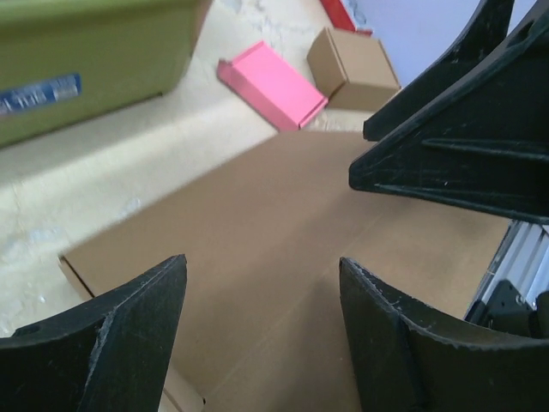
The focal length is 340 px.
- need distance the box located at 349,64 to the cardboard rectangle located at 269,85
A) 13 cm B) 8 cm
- A
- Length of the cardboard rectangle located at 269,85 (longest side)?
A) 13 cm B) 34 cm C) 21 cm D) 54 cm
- A
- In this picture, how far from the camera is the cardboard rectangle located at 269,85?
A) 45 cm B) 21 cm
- A
